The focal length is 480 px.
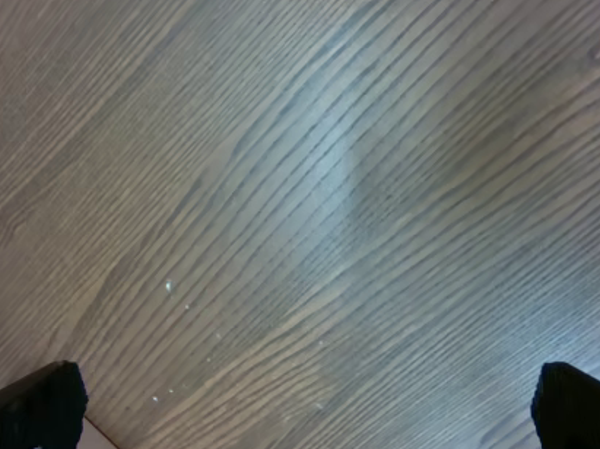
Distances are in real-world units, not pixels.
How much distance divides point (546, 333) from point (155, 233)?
0.294 metres

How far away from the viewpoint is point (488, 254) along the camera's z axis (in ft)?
1.056

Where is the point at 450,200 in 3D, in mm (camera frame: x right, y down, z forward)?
(102, -16, 319)

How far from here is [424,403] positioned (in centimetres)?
35.5

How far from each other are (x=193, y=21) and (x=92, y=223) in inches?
6.94

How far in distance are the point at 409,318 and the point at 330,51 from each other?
0.639ft

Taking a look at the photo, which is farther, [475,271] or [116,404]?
[116,404]

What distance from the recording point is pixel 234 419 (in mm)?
393

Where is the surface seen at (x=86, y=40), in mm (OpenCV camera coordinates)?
(-157, -136, 345)

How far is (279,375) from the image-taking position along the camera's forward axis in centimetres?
37.5

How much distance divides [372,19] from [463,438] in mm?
307

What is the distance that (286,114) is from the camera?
0.328m

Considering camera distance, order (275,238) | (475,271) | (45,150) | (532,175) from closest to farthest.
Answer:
1. (532,175)
2. (475,271)
3. (275,238)
4. (45,150)

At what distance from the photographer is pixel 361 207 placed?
1.090 ft

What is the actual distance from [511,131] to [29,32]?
35.4 centimetres

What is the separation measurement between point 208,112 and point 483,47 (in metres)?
0.190

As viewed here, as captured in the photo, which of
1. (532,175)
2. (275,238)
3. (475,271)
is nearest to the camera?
(532,175)

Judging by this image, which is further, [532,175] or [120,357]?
[120,357]

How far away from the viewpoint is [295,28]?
31.4 cm

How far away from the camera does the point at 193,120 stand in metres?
0.342

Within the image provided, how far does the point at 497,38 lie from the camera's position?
0.291 metres

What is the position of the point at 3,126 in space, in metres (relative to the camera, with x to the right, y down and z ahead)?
(-0.237, -0.079, 0.375)

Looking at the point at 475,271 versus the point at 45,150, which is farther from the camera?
the point at 45,150
